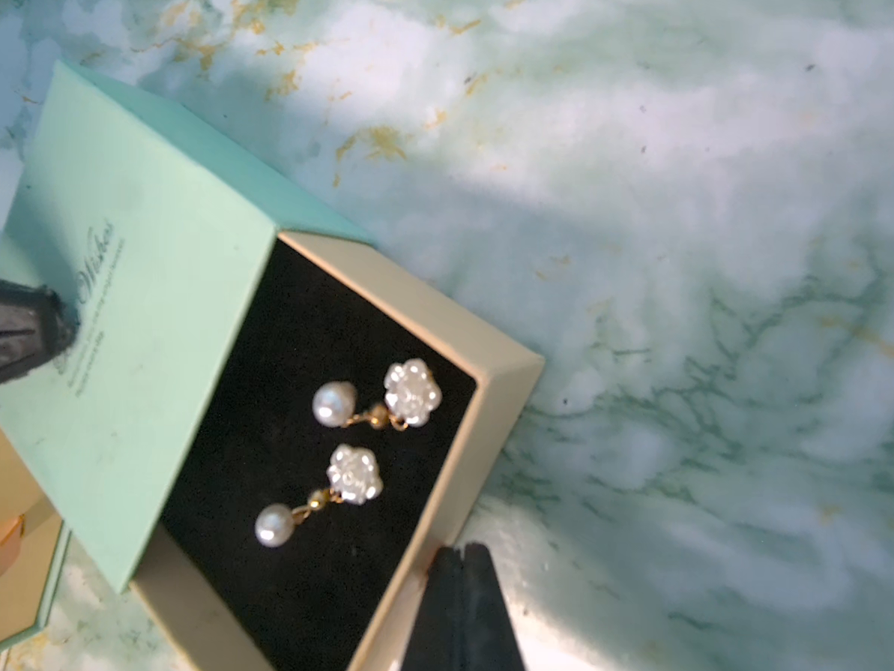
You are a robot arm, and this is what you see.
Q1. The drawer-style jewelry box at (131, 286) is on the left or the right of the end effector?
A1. left

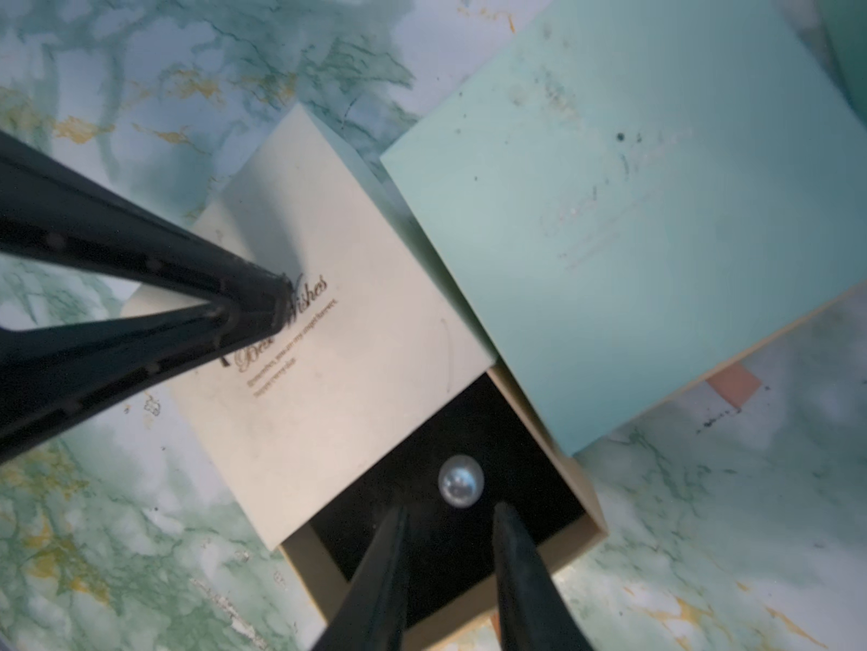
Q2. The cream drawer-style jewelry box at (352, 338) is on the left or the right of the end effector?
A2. left

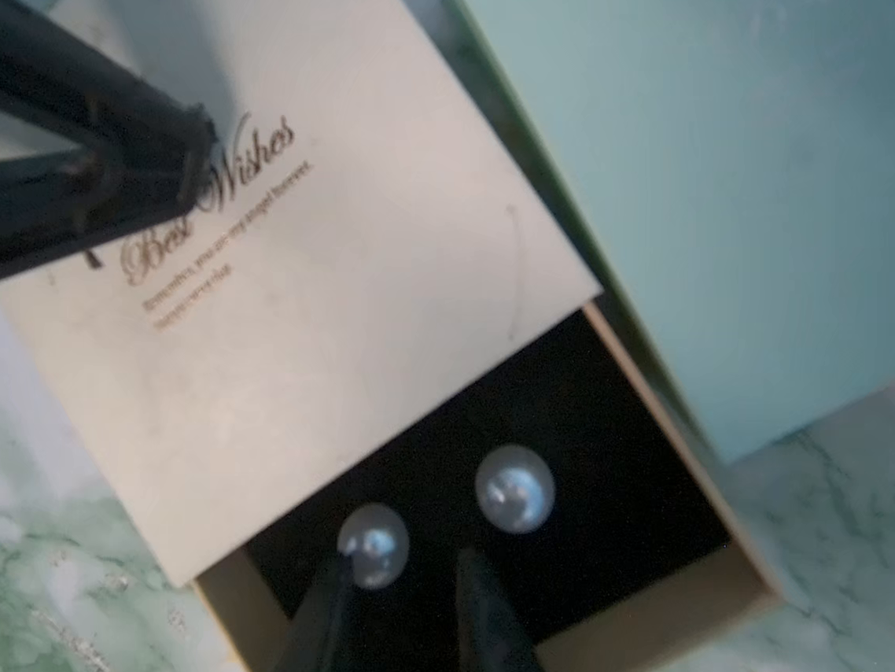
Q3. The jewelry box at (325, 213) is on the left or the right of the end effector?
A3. left

